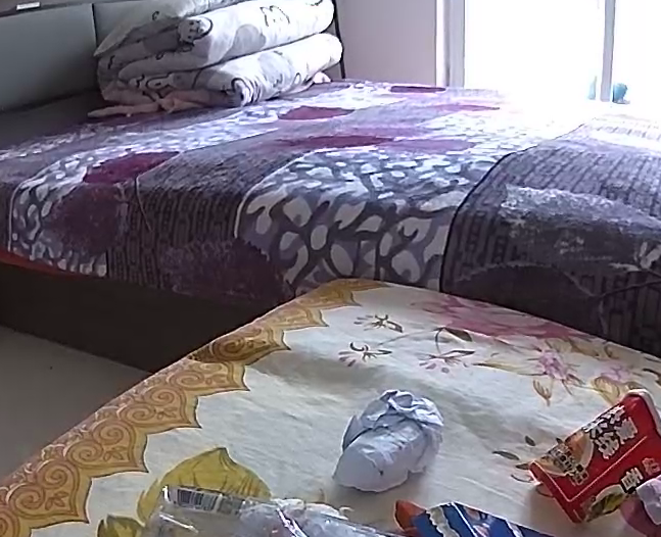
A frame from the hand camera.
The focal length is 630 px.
is the purple quilt at pixel column 444, row 202 further away than 36 centimetres from cam
A. No B. Yes

B. Yes

Depth comparison between pixel column 116, row 52 and the red snack box at pixel column 608, row 457: which is farther?
A. pixel column 116, row 52 B. the red snack box at pixel column 608, row 457

A. pixel column 116, row 52

Could you work out the distance between the red snack box at pixel column 608, row 457 and the purple quilt at pixel column 444, row 202?
A. 78.3 centimetres B. 41.5 centimetres

B. 41.5 centimetres

Pixel column 514, row 261 vs pixel column 562, row 455: is the first one farther from the camera?
A. Yes B. No

A. Yes

Depth estimate for the crumpled paper ball at pixel column 388, row 437, please.
A. 17.5 centimetres B. 3.7 centimetres C. 38.1 centimetres D. 8.1 centimetres

C. 38.1 centimetres

How far does the camera sit from pixel column 112, row 386?
A. 183.3 centimetres B. 104.3 centimetres C. 565.9 centimetres D. 322.1 centimetres

B. 104.3 centimetres

What's the distance from my viewpoint to pixel column 366, row 226?
A. 73.5 centimetres B. 138.7 centimetres C. 493.8 centimetres D. 261.7 centimetres

A. 73.5 centimetres

please estimate depth for pixel column 166, row 395
A. 51.3 centimetres B. 104.7 centimetres

A. 51.3 centimetres

